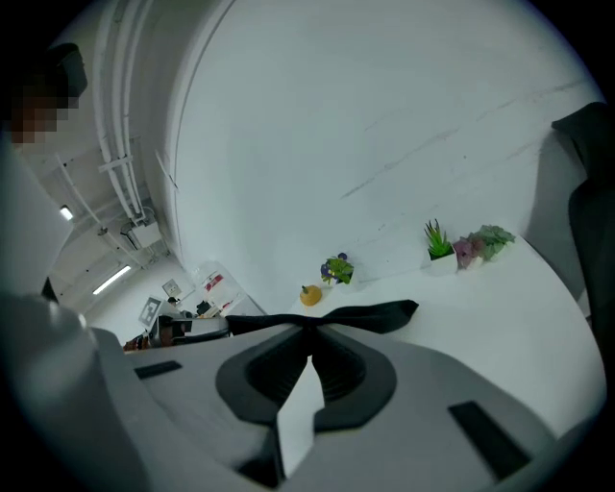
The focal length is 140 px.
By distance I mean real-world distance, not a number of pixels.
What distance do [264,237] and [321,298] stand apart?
39.7 centimetres

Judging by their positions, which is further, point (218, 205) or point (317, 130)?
point (218, 205)

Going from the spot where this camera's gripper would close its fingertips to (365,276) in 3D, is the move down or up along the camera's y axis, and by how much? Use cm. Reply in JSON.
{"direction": "down", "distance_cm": 4.8}

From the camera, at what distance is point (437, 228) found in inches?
11.17

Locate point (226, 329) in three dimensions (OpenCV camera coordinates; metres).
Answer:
(-0.131, 0.127, 0.194)

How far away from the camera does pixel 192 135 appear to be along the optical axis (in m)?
0.595

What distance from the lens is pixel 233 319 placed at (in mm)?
205

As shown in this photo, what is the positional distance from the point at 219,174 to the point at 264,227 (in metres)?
0.393

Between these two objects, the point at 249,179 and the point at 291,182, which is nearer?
the point at 291,182

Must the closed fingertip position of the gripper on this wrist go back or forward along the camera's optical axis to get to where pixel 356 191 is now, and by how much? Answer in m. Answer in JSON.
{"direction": "forward", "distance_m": 0.273}

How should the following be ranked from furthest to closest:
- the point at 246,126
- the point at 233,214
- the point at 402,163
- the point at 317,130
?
the point at 233,214 → the point at 246,126 → the point at 317,130 → the point at 402,163

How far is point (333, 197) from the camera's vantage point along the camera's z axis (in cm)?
42.2

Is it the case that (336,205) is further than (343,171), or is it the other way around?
(336,205)

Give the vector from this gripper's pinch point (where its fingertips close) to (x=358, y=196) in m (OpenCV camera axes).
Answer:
(0.147, -0.201, 0.276)

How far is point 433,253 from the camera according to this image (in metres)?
0.306

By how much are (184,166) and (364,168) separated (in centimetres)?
125.0

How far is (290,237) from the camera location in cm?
60.7

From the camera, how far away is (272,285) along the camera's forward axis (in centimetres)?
92.6

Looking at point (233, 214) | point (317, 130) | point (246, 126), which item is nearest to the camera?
point (317, 130)

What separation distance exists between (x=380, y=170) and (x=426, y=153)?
12.0 cm

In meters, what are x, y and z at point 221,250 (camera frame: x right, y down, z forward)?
(-0.734, 0.011, 1.105)

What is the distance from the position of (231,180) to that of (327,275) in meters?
0.629

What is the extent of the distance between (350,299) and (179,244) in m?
3.115

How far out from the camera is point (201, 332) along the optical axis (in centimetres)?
17.6

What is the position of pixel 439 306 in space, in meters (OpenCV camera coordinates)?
(0.295, 0.129, 0.248)

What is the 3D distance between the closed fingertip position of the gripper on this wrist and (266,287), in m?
0.955

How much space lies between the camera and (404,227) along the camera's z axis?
1.176 feet
